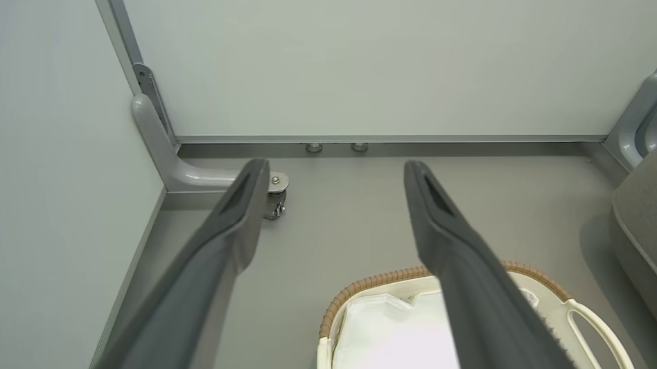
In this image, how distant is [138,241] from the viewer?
0.491m

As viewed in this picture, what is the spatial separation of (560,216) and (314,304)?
50.3 cm

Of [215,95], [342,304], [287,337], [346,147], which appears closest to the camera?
[342,304]

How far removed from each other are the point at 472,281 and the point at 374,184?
0.636m

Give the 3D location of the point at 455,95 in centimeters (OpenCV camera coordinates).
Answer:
(24.2, -16.9, 62.7)

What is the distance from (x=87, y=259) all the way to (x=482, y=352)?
0.436m

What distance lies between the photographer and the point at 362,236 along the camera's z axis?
0.617 m

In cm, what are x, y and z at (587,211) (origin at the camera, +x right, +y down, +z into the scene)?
(51.8, 5.4, 67.4)

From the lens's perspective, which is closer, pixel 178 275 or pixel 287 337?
pixel 178 275

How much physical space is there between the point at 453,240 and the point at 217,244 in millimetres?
53

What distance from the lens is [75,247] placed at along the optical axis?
35.8 cm

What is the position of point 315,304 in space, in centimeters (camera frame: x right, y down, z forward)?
(-1.9, 18.1, 53.3)

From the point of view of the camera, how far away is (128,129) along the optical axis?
0.453m

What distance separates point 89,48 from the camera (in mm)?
357

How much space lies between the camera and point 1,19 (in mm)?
244

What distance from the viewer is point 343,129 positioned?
2.201ft

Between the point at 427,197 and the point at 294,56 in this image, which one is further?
the point at 294,56

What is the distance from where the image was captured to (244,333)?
50.3 cm

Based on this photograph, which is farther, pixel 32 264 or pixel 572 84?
pixel 572 84

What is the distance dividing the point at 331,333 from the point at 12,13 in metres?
0.414

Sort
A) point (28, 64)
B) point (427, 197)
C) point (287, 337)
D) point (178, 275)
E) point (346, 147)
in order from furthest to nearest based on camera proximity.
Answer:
point (346, 147)
point (287, 337)
point (28, 64)
point (427, 197)
point (178, 275)

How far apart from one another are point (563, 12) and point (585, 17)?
0.154 ft

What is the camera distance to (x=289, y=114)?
63.8 centimetres
